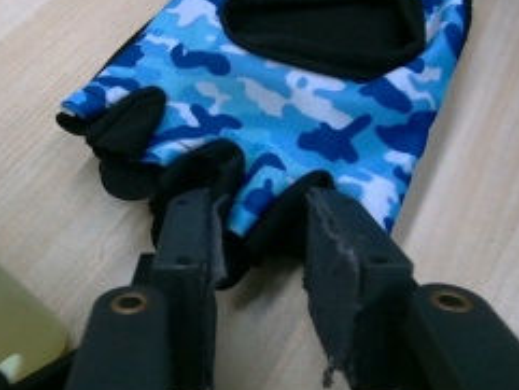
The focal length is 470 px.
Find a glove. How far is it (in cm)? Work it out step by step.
Pixel: (265, 98)
Opposite edges: (65, 99), (440, 99)
Apparent size = 440 - 65 = 375 px
True size ~ 9.0 cm
Depth = focal length * true size / apparent size = 470 * 9.0 / 375 = 11.3 cm
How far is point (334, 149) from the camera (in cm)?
10.5
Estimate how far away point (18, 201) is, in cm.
13.5
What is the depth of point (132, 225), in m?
0.130
